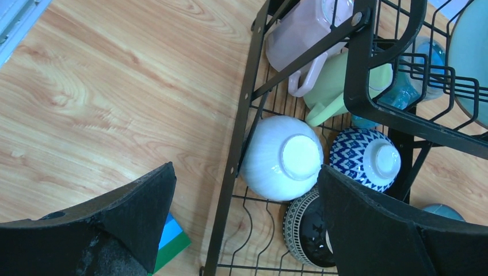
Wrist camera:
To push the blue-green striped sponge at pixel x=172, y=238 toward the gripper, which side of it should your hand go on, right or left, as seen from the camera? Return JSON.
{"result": "left"}
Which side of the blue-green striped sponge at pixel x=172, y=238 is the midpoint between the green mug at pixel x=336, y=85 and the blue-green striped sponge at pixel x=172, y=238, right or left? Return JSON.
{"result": "right"}
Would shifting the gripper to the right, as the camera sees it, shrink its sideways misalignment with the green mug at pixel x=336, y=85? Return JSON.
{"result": "yes"}
